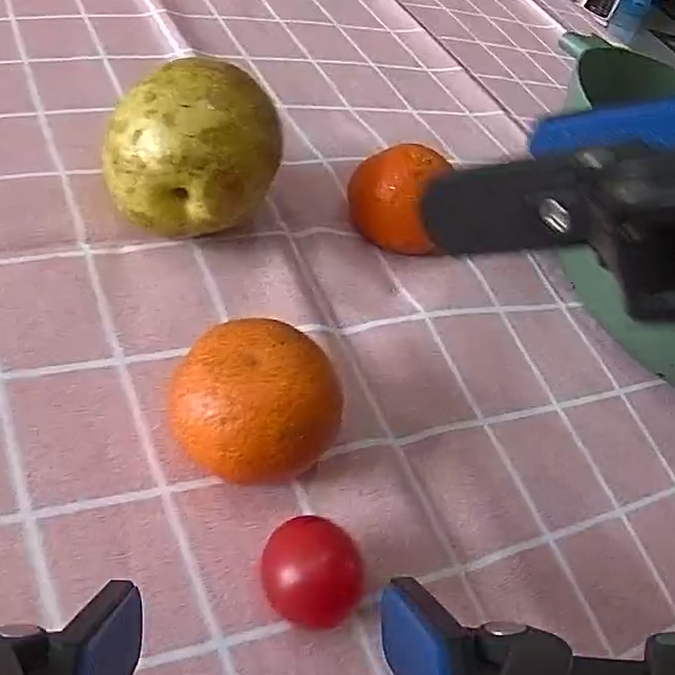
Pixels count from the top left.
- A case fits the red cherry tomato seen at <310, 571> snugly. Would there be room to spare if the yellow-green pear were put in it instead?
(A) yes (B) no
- (B)
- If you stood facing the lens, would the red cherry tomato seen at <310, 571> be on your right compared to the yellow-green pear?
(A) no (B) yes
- (A)
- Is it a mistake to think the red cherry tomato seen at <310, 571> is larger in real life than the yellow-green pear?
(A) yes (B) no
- (A)
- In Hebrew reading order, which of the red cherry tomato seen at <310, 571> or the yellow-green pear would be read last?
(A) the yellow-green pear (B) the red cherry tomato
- (A)
